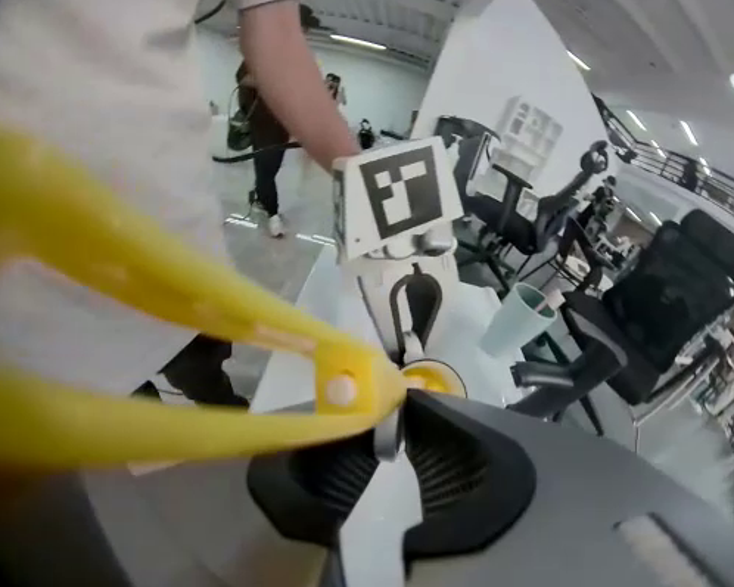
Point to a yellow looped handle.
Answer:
[145, 337]

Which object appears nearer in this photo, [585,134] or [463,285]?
[463,285]

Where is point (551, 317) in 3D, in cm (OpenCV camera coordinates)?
(26.5, 4.0, 25.5)

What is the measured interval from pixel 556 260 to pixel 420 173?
1.70 m

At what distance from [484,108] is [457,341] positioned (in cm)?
351.6

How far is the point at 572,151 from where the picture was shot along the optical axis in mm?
2367

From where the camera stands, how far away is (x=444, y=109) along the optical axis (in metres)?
2.20

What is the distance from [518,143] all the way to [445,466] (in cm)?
413.3

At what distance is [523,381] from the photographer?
0.18 meters

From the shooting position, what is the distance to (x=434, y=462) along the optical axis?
3.16 inches

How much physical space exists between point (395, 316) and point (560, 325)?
1830mm

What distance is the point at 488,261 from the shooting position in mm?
1434

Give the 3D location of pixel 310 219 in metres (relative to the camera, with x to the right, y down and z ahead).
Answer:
(-0.575, -0.730, 2.130)

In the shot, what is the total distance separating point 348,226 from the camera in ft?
0.45

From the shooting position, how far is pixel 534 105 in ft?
6.83

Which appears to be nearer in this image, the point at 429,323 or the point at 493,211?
the point at 429,323

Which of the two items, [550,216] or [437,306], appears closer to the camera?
[437,306]

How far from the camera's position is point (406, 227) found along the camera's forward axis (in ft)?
0.48
